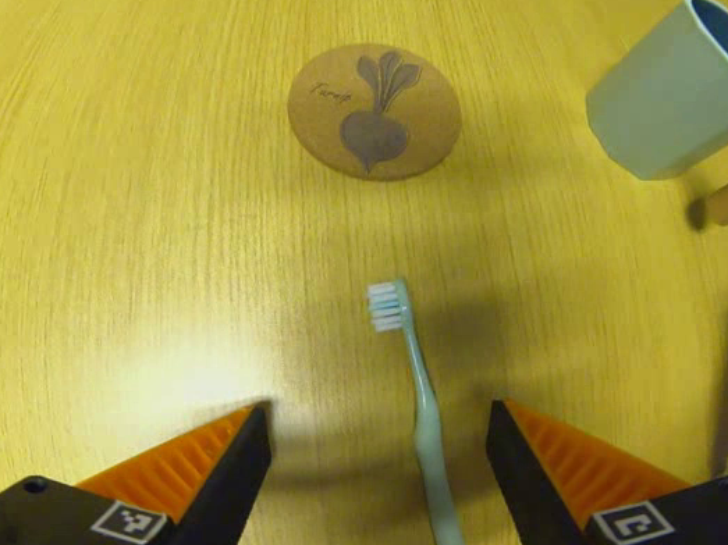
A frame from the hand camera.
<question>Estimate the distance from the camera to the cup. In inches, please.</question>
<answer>6.1 in</answer>
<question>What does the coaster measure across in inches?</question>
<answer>3.2 in</answer>
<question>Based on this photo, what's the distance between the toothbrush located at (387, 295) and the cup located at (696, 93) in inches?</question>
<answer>6.8 in</answer>
